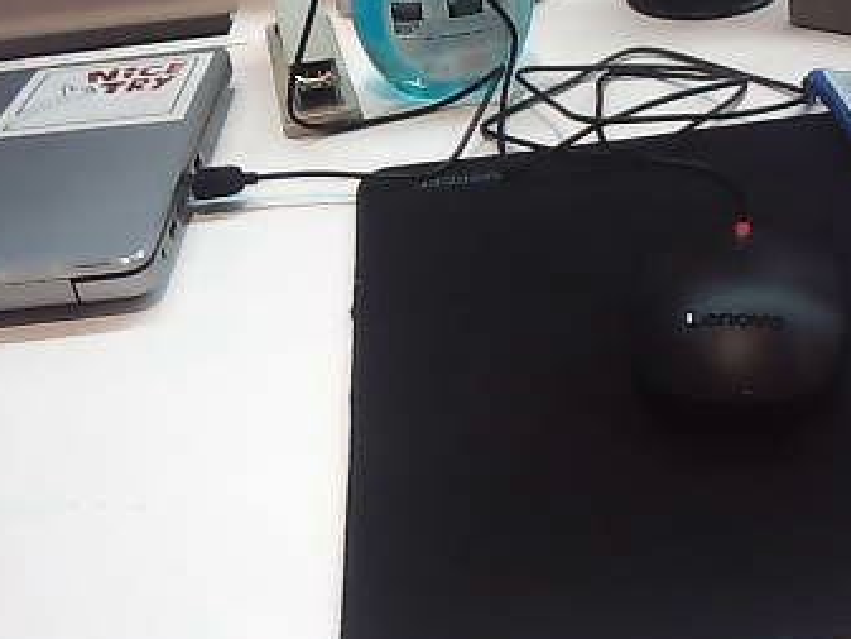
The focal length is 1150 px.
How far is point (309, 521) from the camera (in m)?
0.32
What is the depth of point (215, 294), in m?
0.42
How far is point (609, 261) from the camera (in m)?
0.41
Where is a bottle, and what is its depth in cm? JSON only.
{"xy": [428, 29], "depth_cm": 53.0}
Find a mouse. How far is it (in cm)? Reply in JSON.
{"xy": [741, 319], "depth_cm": 31.9}
